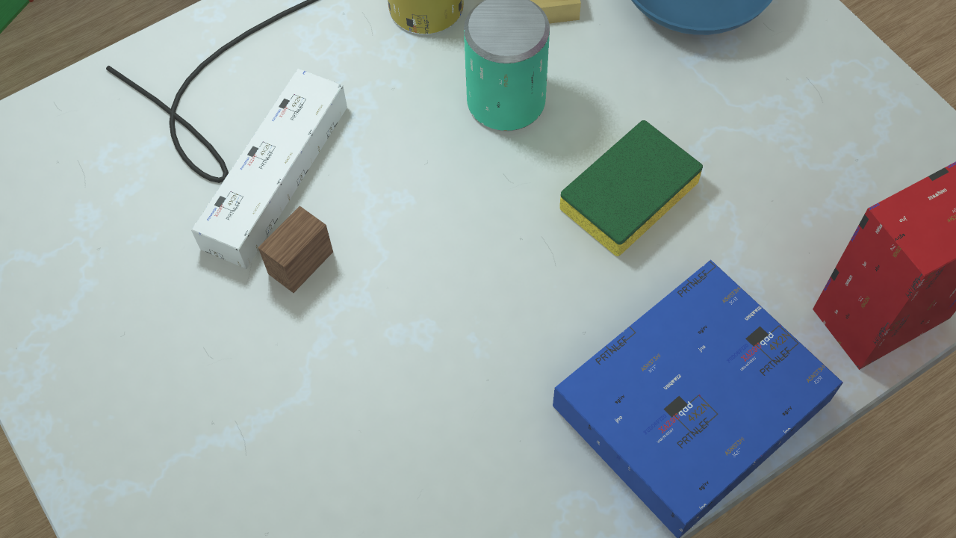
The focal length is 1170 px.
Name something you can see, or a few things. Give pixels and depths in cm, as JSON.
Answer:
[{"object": "box", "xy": [270, 169], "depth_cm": 102.8}]

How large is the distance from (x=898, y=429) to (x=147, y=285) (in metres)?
1.27

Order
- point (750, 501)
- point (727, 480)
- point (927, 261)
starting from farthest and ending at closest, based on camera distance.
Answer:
point (750, 501), point (727, 480), point (927, 261)

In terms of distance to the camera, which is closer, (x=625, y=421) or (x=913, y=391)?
(x=625, y=421)

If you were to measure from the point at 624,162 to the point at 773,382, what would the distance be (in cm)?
23.9

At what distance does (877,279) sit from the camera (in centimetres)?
87.8

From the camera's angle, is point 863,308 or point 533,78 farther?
point 533,78

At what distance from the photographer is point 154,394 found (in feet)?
3.18

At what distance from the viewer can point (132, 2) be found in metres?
2.26

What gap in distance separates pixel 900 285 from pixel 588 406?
0.25 metres

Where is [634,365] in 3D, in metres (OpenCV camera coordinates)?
(0.124, 0.076, 0.930)

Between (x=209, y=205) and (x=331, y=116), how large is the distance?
0.467ft

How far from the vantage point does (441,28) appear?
1132 millimetres

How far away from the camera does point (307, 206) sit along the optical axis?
1.05 metres

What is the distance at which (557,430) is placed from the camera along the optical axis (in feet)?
3.12

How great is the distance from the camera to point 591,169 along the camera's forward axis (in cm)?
103.3

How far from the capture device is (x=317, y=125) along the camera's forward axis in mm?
1050

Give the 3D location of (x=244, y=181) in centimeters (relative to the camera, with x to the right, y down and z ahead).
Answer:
(-20.4, -7.6, 102.3)
